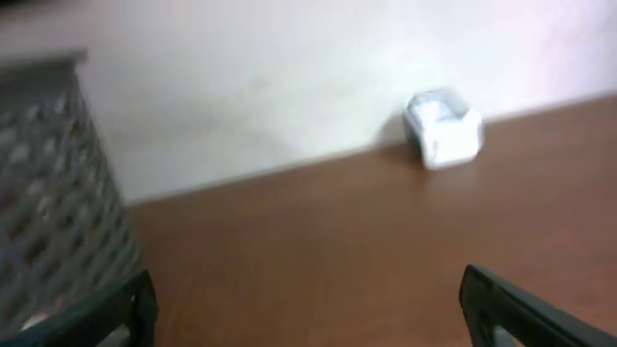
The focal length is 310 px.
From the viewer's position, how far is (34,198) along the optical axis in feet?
0.83

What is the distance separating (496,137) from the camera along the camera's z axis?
569mm

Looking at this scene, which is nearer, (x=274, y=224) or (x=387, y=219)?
(x=387, y=219)

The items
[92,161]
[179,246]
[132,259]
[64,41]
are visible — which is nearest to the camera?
[92,161]

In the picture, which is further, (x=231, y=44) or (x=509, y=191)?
(x=231, y=44)

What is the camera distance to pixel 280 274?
1.230 ft

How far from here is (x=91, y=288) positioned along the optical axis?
30.1cm

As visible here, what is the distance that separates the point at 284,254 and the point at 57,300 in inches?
9.07

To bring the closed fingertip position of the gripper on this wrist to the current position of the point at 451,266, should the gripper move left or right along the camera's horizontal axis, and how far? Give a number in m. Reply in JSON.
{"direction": "right", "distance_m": 0.151}

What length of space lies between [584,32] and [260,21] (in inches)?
23.36

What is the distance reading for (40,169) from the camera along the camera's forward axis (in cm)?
26.3

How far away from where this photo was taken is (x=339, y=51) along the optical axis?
565 millimetres

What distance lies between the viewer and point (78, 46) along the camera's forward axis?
53.7 cm

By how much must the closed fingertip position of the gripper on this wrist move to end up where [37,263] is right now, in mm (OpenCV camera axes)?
(-214, 37, 149)

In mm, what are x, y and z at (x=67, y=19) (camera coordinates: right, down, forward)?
(-405, -259, 520)

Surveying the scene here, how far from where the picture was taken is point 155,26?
53.0 centimetres

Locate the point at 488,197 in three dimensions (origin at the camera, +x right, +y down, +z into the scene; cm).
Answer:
(24.1, 3.1, 41.9)

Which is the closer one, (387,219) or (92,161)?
(92,161)

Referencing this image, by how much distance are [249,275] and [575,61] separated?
2.325 feet

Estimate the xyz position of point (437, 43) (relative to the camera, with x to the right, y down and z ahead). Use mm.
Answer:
(233, -238, 568)

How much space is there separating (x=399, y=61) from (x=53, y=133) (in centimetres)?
52.6

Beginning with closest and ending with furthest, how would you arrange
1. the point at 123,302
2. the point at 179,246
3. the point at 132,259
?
the point at 123,302, the point at 132,259, the point at 179,246

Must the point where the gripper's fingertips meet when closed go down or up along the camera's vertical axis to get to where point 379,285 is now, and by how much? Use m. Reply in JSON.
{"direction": "down", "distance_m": 0.083}

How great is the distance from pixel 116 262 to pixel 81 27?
42.7 cm

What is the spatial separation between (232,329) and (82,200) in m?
0.20

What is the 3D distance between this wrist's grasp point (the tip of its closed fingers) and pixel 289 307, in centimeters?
25.5

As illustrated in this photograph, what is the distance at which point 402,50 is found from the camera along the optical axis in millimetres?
569
